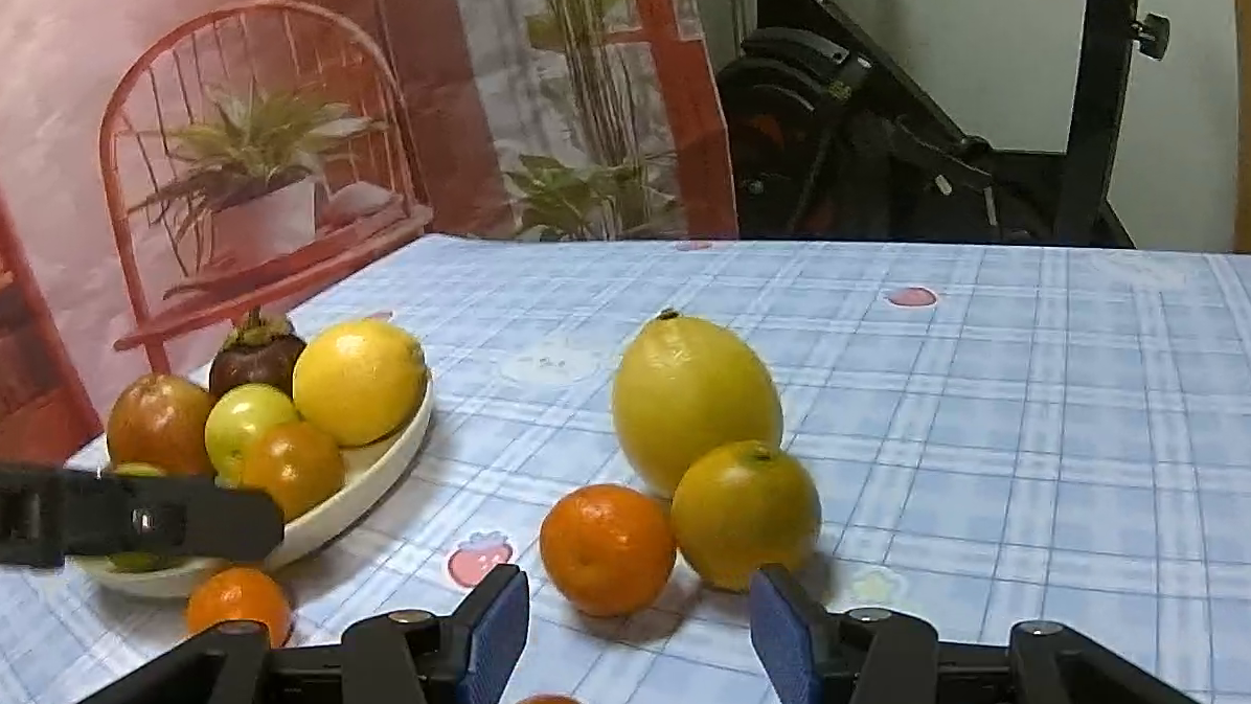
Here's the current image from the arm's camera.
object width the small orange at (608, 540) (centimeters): 4
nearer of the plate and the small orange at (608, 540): small orange
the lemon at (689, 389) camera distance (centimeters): 24
